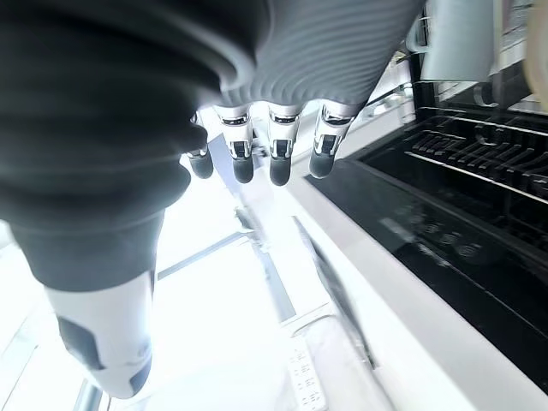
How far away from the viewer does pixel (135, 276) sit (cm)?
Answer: ~6.1 cm
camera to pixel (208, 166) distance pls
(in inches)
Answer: ~8.2 in
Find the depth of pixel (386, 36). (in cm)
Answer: ~7.1 cm
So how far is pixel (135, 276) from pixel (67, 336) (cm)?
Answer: ~2.3 cm
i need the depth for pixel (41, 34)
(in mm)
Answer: ~35 mm
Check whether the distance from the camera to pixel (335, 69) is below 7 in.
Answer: Yes
